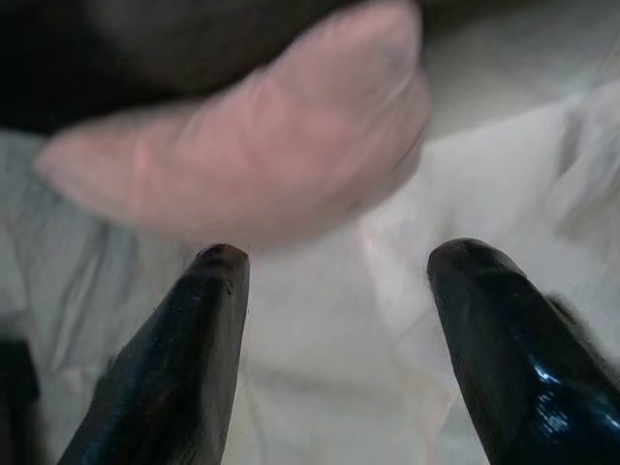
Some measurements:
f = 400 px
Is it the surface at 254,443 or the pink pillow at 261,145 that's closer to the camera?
pink pillow at 261,145
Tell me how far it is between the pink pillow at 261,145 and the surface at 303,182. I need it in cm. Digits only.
5.8
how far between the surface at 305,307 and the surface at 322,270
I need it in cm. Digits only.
7.3
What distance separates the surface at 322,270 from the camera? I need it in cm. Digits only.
68.6
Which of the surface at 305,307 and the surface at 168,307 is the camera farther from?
surface at 305,307
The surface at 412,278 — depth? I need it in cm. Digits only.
64.2
